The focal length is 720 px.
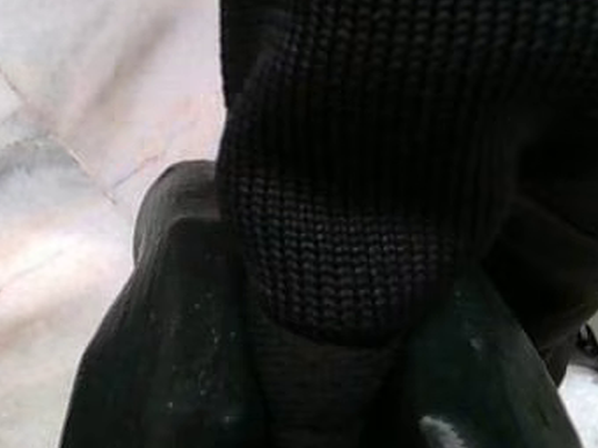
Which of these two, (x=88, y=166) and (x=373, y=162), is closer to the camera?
(x=373, y=162)

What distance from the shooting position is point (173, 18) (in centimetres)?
94.0

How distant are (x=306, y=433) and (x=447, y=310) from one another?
16 millimetres

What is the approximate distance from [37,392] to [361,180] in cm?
81.1

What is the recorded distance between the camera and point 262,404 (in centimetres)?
5.9

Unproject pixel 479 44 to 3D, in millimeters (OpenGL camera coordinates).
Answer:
(14, 14, -55)

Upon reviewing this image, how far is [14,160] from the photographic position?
88.4 centimetres

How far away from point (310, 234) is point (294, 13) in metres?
0.02

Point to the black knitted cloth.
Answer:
(458, 78)

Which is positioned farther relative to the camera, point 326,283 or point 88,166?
point 88,166

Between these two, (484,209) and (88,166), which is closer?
(484,209)

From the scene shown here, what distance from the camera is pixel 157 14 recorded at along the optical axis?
0.94 m

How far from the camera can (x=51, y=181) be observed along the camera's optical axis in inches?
34.29

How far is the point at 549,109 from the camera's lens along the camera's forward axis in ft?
0.20

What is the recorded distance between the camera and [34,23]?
95.3 centimetres

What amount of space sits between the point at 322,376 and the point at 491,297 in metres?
0.02

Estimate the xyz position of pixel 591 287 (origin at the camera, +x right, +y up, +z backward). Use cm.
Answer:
(3.7, -0.8, -9.6)

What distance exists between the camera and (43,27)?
0.95 m
